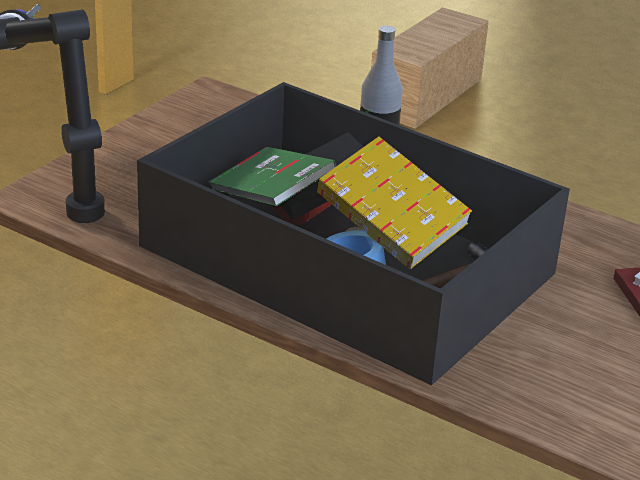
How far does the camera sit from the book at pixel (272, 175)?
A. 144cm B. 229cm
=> B
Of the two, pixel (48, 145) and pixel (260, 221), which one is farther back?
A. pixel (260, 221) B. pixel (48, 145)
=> B
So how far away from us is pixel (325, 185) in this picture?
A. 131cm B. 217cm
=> B
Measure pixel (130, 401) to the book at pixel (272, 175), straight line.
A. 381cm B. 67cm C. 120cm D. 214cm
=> C
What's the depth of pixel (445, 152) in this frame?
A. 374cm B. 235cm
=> B
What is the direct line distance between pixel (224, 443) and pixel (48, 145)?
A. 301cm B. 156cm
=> B
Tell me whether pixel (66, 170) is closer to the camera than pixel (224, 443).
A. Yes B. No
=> A
